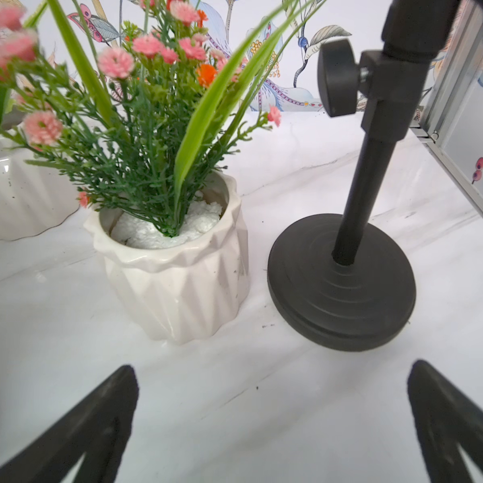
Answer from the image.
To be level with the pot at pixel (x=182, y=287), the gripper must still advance 5 cm.
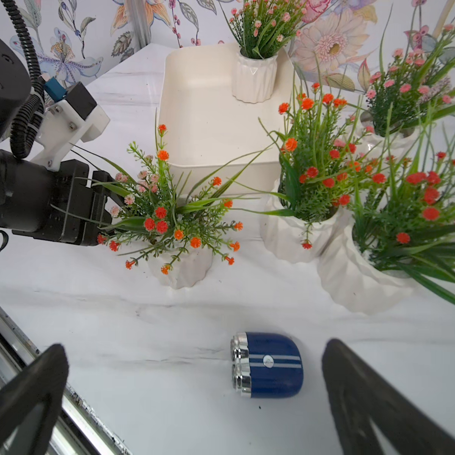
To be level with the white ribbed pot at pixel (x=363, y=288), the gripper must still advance 15 cm.
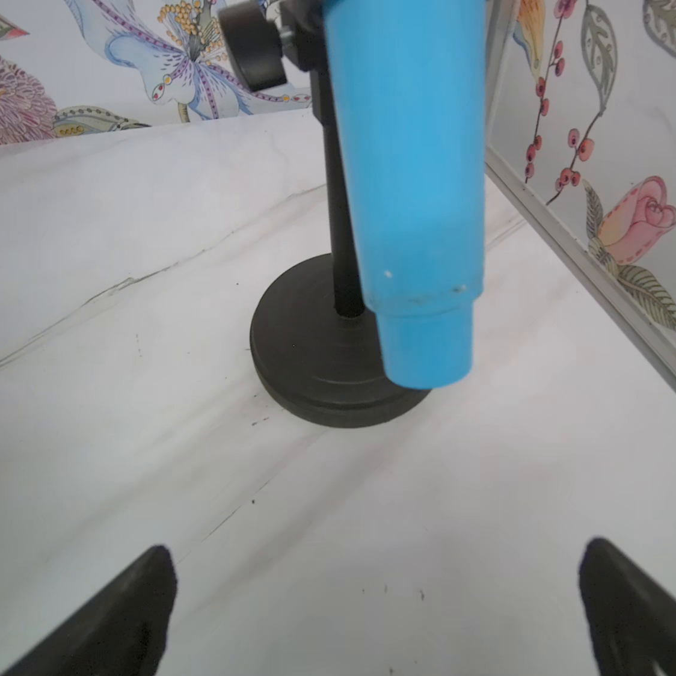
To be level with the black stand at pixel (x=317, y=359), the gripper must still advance 12 cm.
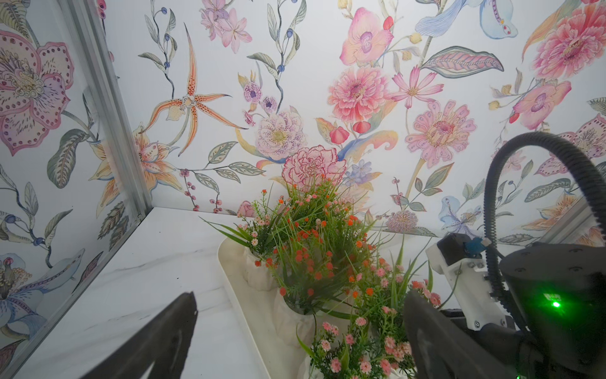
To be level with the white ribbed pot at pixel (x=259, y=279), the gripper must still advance 23 cm.
